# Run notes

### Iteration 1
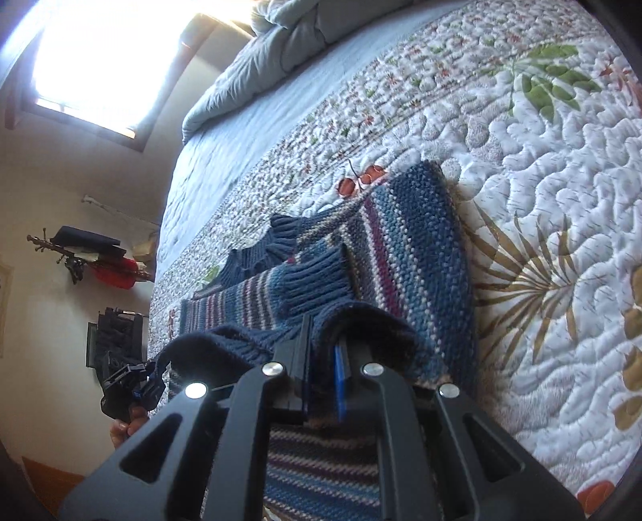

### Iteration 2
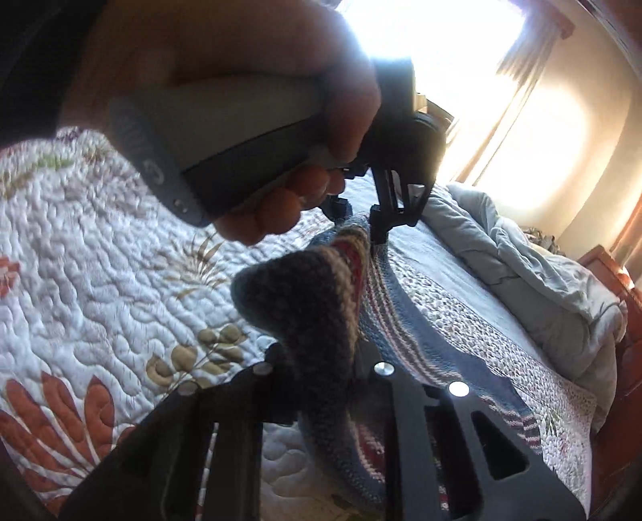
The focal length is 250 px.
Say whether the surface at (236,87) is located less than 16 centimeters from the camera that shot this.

Yep.

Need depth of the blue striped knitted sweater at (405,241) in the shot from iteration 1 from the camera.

14.3 centimeters.

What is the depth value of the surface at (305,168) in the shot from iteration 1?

30.3 centimeters.

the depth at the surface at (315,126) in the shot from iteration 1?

31.8 centimeters.

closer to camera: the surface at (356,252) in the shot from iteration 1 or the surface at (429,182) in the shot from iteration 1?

The surface at (429,182) in the shot from iteration 1.

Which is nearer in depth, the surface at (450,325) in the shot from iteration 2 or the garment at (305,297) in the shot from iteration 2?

The garment at (305,297) in the shot from iteration 2.

